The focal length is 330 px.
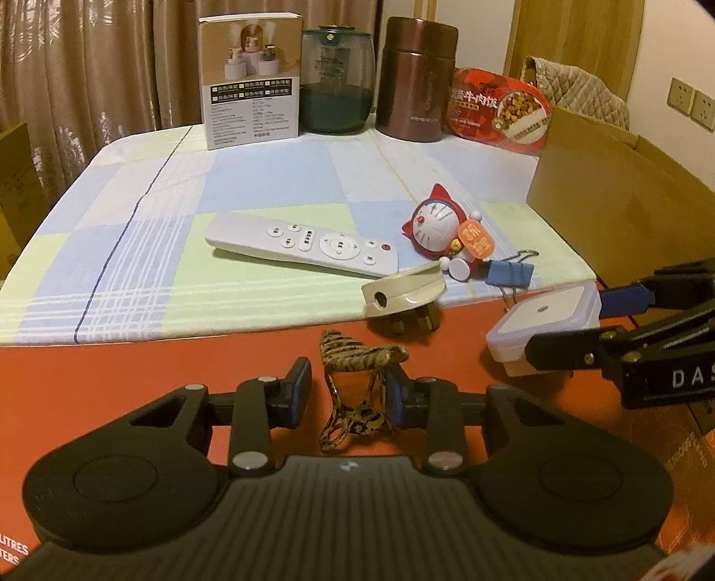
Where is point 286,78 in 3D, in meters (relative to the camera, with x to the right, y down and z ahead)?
(-0.083, -0.273, 0.378)

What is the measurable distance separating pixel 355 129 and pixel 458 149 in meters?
0.161

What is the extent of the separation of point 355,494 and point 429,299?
14.0 centimetres

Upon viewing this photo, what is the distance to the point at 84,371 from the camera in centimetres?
16.1

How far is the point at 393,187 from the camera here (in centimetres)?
35.1

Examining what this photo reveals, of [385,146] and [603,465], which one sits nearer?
[603,465]

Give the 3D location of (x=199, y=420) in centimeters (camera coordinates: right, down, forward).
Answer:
(-4.1, 3.7, 8.0)

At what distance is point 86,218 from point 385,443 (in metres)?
0.360

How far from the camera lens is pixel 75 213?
11.05 inches

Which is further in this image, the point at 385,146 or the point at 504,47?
the point at 504,47

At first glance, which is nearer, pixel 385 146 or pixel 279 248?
pixel 279 248

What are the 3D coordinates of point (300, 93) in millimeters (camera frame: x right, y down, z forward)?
(-68, -269, 414)

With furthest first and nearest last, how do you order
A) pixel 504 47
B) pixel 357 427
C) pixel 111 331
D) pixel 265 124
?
pixel 504 47 > pixel 265 124 > pixel 111 331 > pixel 357 427

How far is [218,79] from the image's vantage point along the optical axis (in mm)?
341

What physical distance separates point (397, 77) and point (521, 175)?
9.09 inches

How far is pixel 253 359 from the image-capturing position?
0.187 metres

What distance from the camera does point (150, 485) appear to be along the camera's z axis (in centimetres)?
4.6

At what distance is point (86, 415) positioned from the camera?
140 mm

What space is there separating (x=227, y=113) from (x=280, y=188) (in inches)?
6.29

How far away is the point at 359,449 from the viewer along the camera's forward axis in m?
0.147

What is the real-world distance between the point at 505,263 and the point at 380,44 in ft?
4.124

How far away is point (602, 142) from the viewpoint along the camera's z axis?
225 millimetres

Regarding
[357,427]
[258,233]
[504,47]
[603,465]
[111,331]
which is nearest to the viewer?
[603,465]
